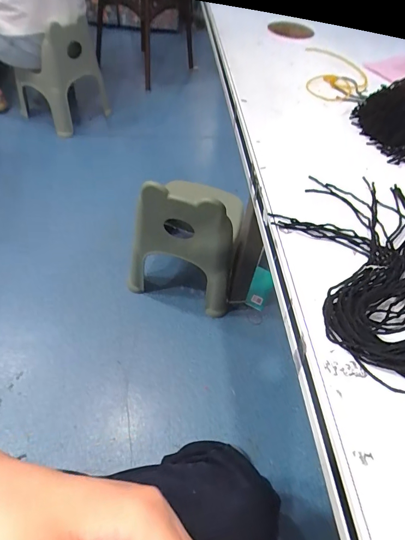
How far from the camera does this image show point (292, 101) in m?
0.315

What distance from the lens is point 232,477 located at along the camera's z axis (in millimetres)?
381

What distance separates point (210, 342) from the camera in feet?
3.265

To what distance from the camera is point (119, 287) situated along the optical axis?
103.3 cm

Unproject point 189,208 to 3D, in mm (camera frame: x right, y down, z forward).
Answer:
(-28, -135, 757)

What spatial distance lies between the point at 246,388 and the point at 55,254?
28.66 inches

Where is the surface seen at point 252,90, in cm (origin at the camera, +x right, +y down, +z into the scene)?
(4.6, -16.6, 32.1)

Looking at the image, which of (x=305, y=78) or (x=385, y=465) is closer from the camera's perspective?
(x=385, y=465)

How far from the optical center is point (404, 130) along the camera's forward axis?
273 millimetres

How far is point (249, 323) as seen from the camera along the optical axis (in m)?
1.033

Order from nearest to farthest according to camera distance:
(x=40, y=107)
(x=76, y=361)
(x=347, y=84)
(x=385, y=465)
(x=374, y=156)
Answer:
1. (x=385, y=465)
2. (x=374, y=156)
3. (x=347, y=84)
4. (x=76, y=361)
5. (x=40, y=107)

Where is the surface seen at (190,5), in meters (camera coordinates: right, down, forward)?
(-0.065, -1.394, 1.825)

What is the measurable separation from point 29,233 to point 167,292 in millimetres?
517

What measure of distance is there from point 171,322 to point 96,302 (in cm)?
22.6

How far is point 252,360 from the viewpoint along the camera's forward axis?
0.960 m

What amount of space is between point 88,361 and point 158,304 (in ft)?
0.814

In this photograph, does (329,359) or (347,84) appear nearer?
(329,359)

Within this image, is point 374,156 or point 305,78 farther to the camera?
point 305,78

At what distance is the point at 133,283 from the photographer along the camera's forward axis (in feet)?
3.352

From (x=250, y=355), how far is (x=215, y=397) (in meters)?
0.154

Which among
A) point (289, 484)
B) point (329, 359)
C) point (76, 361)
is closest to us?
point (329, 359)

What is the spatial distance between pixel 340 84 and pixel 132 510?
38.7cm

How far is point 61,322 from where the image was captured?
38.61 inches
